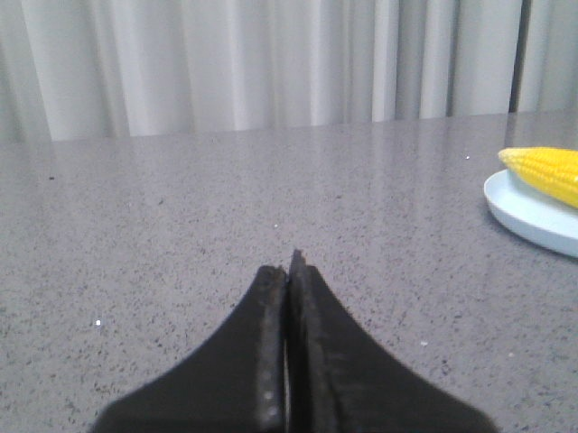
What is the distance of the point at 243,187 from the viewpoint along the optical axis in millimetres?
484

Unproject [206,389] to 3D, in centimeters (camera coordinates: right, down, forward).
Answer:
(-1.2, 2.7, 6.3)

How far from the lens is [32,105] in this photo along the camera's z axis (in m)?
0.715

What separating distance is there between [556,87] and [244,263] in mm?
727

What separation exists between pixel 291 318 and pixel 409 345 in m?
0.156

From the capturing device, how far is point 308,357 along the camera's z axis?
0.079 metres

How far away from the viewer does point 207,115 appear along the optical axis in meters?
0.745

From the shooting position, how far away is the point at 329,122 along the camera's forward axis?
0.768m

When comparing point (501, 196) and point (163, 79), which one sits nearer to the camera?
point (501, 196)

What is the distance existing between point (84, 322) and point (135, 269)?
0.063 metres

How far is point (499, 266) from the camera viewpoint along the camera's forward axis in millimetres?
308

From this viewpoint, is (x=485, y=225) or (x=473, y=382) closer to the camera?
(x=473, y=382)

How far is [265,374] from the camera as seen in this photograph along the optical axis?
2.70 inches

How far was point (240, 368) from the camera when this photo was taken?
70 millimetres

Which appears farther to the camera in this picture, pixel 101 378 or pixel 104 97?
pixel 104 97

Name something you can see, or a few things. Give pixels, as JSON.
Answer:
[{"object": "plate", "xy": [533, 222]}]

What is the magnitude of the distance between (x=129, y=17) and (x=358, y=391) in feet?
2.330

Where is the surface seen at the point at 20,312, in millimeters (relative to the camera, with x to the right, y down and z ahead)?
(-171, 74, 284)
